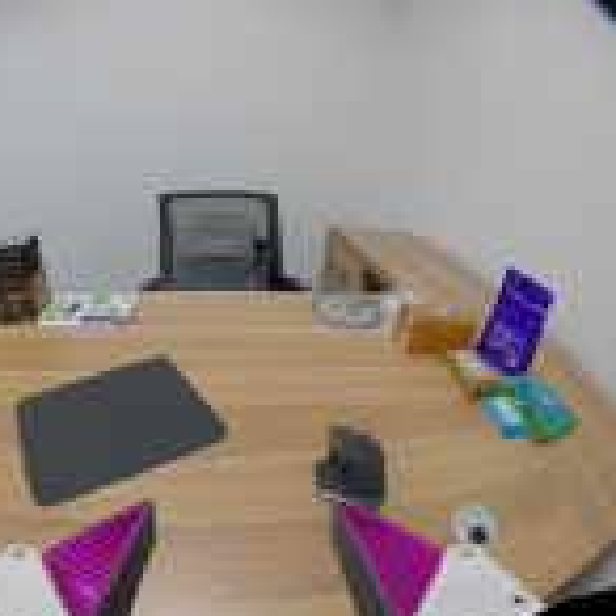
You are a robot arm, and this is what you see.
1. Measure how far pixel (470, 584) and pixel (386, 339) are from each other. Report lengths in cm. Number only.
64.8
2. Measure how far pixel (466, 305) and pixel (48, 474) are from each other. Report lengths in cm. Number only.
100.7
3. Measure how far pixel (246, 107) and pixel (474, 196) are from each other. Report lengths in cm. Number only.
110.1
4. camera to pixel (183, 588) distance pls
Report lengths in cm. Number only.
24.0
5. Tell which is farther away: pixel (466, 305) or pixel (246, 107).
pixel (246, 107)
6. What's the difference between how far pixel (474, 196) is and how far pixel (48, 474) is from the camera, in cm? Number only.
103.0
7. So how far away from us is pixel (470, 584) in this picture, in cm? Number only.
7.5
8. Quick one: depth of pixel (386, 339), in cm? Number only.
71.5
